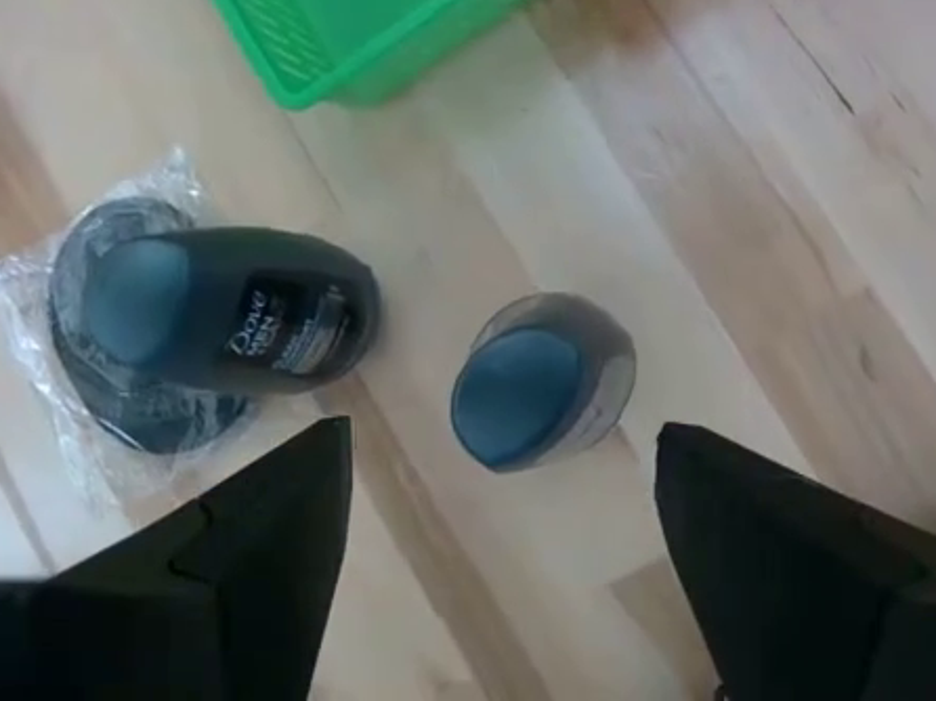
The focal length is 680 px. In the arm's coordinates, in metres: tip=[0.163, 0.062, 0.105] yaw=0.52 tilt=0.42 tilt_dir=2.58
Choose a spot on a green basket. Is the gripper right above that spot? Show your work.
Green basket: pixel (347, 15)
Where the gripper would land: (513, 429)
Gap right in the picture ≈ -0.069 m
Gap up in the picture ≈ 0.127 m
Picture right, in the arm's axes = (cos(yaw), sin(yaw)) = (cos(0.52), sin(0.52)) = (0.868, 0.497)
Picture up, in the arm's axes = (-sin(yaw), cos(yaw)) = (-0.497, 0.868)
Move = gap right * picture right + gap up * picture up = -0.069 * (0.868, 0.497) + 0.127 * (-0.497, 0.868) = (-0.123, 0.076) m
Goal = tip + move = (0.163, 0.062) + (-0.123, 0.076) = (0.040, 0.138) m
Distance to move = sqrt((-0.123)^2 + 0.076^2) = 0.145 m
Lined up (within 0.02 m)? 0.145 >= 0.02, so no
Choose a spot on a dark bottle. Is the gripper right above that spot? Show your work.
Dark bottle: pixel (231, 309)
Where the gripper would land: (513, 429)
Gap right in the picture ≈ -0.064 m
Gap up in the picture ≈ 0.022 m
Picture right, in the arm's axes = (cos(yaw), sin(yaw)) = (cos(0.52), sin(0.52)) = (0.868, 0.497)
Picture up, in the arm's axes = (-sin(yaw), cos(yaw)) = (-0.497, 0.868)
Move = gap right * picture right + gap up * picture up = -0.064 * (0.868, 0.497) + 0.022 * (-0.497, 0.868) = (-0.066, -0.013) m
Goal = tip + move = (0.163, 0.062) + (-0.066, -0.013) = (0.097, 0.049) m
Distance to move = sqrt((-0.066)^2 + (-0.013)^2) = 0.067 m
Lined up (within 0.02 m)? 0.067 >= 0.02, so no
